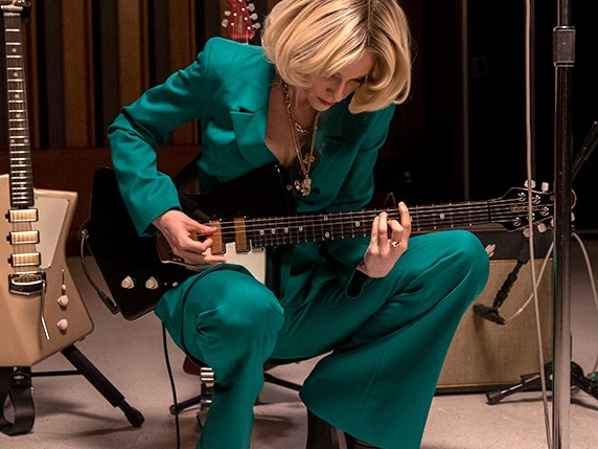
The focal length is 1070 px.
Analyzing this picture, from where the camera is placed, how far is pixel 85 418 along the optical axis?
2.87 metres

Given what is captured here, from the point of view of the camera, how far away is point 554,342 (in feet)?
6.09

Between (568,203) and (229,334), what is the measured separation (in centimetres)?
69

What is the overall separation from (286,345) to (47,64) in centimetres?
402

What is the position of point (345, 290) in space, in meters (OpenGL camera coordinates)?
(0.10, -0.14, -2.32)

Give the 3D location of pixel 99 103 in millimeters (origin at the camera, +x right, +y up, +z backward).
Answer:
(-1154, 703, -6219)

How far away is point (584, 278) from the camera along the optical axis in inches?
197

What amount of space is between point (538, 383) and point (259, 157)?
1.19 meters

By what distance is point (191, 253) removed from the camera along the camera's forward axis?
7.36ft

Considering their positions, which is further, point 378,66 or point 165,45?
point 165,45

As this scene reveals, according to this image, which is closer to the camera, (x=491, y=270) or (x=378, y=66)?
(x=378, y=66)

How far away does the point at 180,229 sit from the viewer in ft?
7.35

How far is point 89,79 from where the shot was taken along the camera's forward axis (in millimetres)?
6126

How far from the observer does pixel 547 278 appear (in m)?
3.03

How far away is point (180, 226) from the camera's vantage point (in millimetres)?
2245

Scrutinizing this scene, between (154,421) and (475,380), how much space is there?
0.90 metres

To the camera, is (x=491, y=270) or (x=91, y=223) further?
(x=491, y=270)

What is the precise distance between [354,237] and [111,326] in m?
2.03

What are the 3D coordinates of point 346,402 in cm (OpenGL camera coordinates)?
(10, -39, -232)

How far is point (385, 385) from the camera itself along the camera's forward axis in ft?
7.52

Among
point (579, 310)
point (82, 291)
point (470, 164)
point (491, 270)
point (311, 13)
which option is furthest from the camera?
point (470, 164)

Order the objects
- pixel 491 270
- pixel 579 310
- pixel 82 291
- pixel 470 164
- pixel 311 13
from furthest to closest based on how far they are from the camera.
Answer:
pixel 470 164 → pixel 82 291 → pixel 579 310 → pixel 491 270 → pixel 311 13

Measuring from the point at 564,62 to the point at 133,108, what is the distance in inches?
40.6
